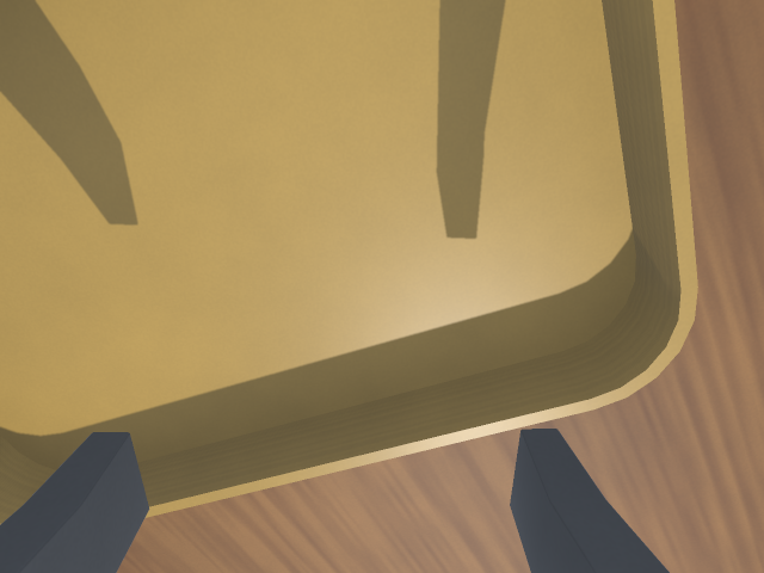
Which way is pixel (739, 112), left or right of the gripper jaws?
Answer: Right.
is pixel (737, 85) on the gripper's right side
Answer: Yes.
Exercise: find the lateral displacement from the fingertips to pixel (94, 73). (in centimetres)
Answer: Left by 5.6 centimetres.
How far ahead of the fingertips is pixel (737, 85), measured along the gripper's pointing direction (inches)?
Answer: ~1.9 inches.
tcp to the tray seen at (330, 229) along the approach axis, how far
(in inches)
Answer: ~1.9 inches.
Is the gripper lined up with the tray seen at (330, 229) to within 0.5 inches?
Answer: No.
